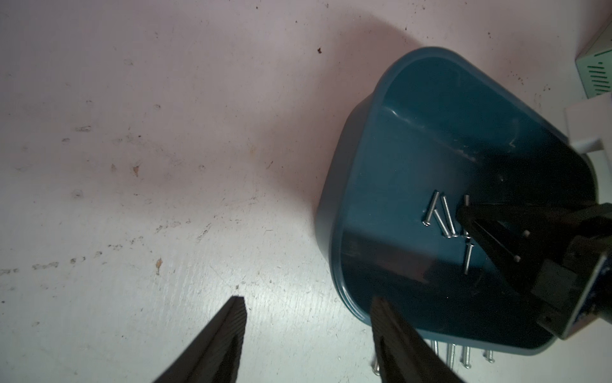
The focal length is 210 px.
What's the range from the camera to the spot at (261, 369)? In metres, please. It's about 0.175 m away.
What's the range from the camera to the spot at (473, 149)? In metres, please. It's about 0.216 m away.
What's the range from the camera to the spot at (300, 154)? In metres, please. It's about 0.173 m away.
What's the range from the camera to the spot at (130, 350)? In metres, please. It's about 0.147 m away.
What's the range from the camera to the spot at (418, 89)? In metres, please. It's about 0.159 m away.
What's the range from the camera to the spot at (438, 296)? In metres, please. It's about 0.213 m away.
